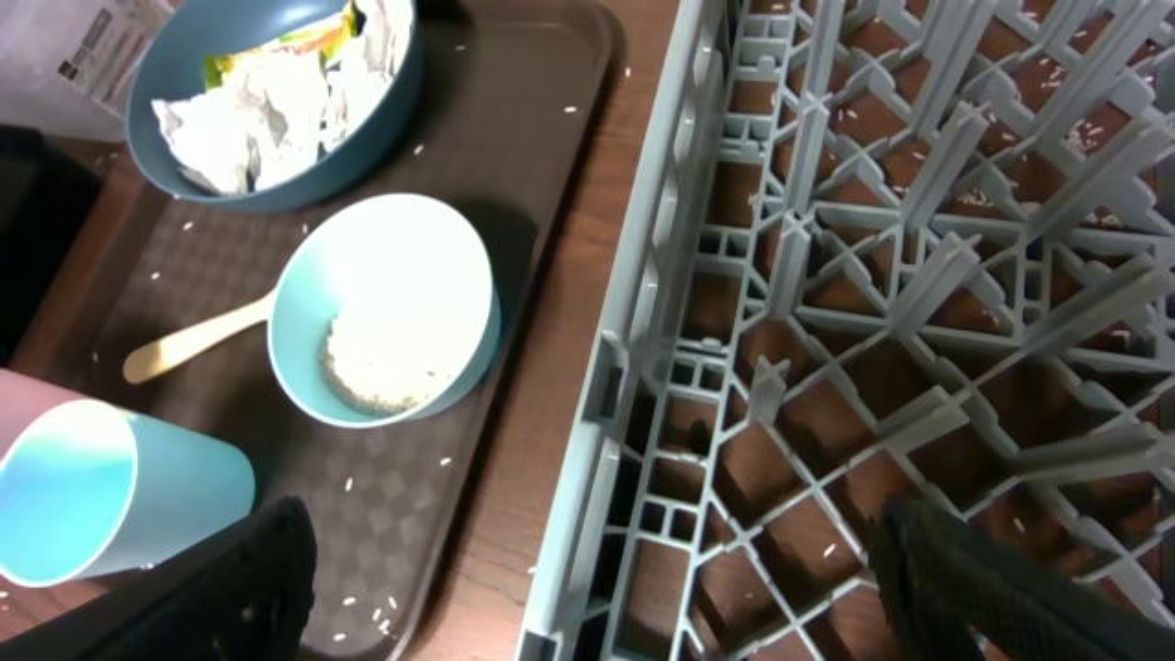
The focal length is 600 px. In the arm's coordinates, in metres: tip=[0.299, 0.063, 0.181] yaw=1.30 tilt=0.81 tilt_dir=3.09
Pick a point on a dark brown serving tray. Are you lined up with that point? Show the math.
Dark brown serving tray: pixel (173, 259)
Going straight down, the gripper lands at: (676, 549)
Error right in the picture ~ -0.322 m
Error up in the picture ~ 0.178 m
Picture right, in the arm's axes = (cos(yaw), sin(yaw)) = (cos(1.30), sin(1.30)) = (0.267, 0.964)
Picture up, in the arm's axes = (-sin(yaw), cos(yaw)) = (-0.964, 0.267)
Move = error right * picture right + error up * picture up = -0.322 * (0.267, 0.964) + 0.178 * (-0.964, 0.267) = (-0.258, -0.263) m
Goal = tip + move = (0.299, 0.063) + (-0.258, -0.263) = (0.041, -0.200) m
Distance to move = sqrt((-0.258)**2 + (-0.263)**2) = 0.368 m
Lined up (within 0.02 m)? 0.368 >= 0.02, so no
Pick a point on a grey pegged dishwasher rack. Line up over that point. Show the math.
Grey pegged dishwasher rack: pixel (1051, 256)
Going straight down, the gripper lands at: (676, 549)
Error right in the picture ~ 0.169 m
Error up in the picture ~ 0.121 m
Picture right, in the arm's axes = (cos(yaw), sin(yaw)) = (cos(1.30), sin(1.30)) = (0.267, 0.964)
Picture up, in the arm's axes = (-sin(yaw), cos(yaw)) = (-0.964, 0.267)
Move = error right * picture right + error up * picture up = 0.169 * (0.267, 0.964) + 0.121 * (-0.964, 0.267) = (-0.072, 0.195) m
Goal = tip + move = (0.299, 0.063) + (-0.072, 0.195) = (0.227, 0.258) m
Distance to move = sqrt((-0.072)**2 + 0.195**2) = 0.208 m
Already lined up (within 0.02 m)? 0.208 >= 0.02, so no
